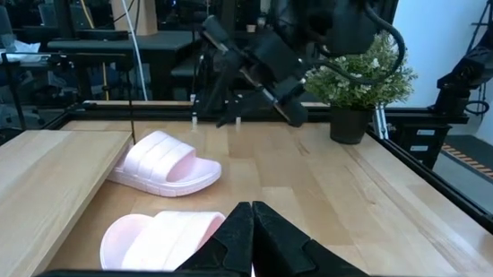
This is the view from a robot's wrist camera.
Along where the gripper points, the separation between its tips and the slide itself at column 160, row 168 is 11.7 in.
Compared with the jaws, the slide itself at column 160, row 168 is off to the left.
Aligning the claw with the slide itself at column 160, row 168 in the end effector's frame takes 3.9 in to the left and 3.7 in down.
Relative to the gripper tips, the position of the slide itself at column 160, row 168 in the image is higher.
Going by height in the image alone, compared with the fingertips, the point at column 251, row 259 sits lower.
